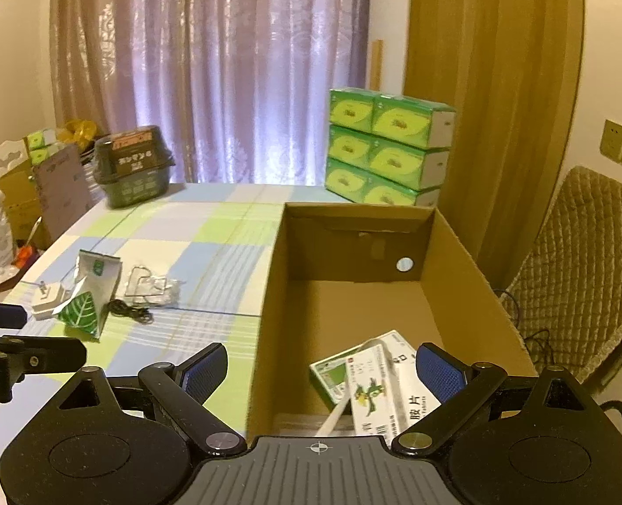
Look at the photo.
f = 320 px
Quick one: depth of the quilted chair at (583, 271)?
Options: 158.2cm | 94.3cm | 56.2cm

56.2cm

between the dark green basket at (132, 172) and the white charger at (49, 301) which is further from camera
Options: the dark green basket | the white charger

the dark green basket

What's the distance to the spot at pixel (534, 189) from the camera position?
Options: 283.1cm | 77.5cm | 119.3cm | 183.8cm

77.5cm

